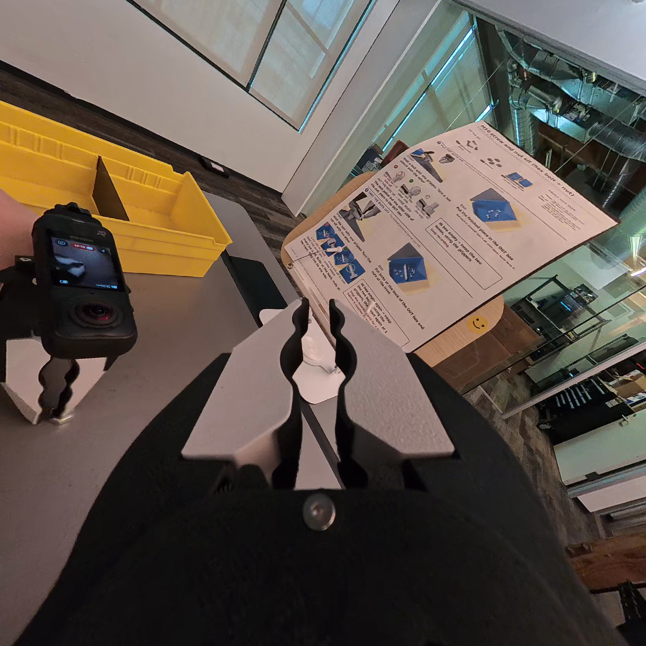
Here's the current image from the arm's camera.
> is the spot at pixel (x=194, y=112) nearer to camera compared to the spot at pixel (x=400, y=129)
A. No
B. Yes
B
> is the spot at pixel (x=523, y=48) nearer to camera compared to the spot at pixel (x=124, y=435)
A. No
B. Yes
A
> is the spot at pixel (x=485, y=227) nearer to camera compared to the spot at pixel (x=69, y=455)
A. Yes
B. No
B
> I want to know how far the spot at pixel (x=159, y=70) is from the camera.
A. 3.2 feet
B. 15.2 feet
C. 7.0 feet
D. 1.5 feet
C
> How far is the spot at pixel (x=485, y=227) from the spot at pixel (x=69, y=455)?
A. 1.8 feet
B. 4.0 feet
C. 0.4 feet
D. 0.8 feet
A
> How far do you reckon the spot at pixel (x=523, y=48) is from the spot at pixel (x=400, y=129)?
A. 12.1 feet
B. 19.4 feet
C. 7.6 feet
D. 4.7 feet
D
